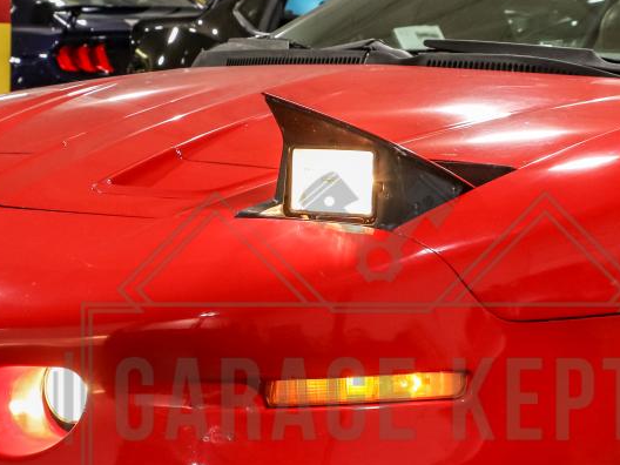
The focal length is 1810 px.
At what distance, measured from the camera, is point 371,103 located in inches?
117

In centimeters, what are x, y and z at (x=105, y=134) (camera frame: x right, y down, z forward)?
(-34, -16, 305)

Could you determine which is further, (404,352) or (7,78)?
(7,78)

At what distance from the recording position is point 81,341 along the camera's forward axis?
2.56 meters

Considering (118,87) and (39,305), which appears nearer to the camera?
(39,305)

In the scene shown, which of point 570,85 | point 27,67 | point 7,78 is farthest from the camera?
point 27,67

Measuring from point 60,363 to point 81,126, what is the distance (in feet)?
2.19

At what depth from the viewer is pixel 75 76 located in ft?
41.6

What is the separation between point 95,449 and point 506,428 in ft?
1.92

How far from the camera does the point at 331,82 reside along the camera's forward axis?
3196 mm

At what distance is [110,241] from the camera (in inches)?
105

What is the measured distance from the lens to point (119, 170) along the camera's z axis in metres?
2.88

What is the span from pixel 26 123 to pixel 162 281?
2.46 ft

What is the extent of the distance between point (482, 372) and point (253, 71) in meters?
1.09

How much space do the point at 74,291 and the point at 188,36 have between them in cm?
283

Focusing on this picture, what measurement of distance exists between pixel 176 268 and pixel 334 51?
113 cm

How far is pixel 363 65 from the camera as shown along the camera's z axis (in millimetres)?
3423

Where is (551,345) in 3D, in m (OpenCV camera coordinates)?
(0.35, 0.16, 2.63)

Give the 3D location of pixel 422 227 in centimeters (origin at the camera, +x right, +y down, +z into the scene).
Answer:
(16, -1, 256)

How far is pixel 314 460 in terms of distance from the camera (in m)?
2.52

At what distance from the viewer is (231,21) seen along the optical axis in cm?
524

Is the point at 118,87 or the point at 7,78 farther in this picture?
the point at 7,78

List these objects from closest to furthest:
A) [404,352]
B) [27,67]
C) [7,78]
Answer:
[404,352], [7,78], [27,67]
